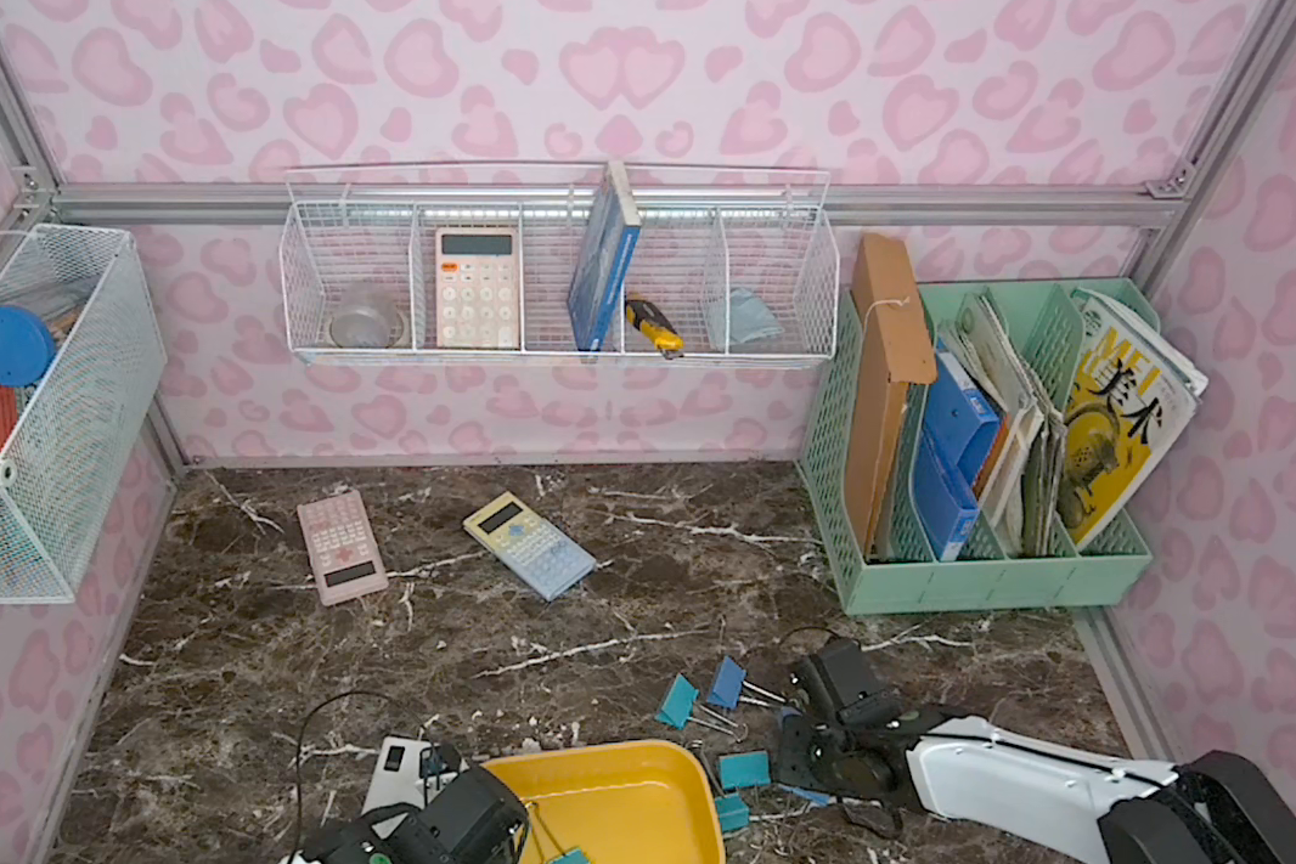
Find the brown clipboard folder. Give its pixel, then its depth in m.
(895, 354), 0.851 m
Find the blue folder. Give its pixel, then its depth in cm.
(961, 424), 97.9 cm
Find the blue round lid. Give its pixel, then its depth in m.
(12, 348), 0.764 m
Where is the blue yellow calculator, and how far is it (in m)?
(545, 555), 1.110 m
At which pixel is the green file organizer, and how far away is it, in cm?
(979, 445), 97.9 cm
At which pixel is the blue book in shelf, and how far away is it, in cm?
(603, 267), 89.6 cm
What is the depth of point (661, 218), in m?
0.97
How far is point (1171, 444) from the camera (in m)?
0.96
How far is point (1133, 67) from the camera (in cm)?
88.9
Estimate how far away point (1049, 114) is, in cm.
92.1
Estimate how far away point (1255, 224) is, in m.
0.90
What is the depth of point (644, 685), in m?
1.01
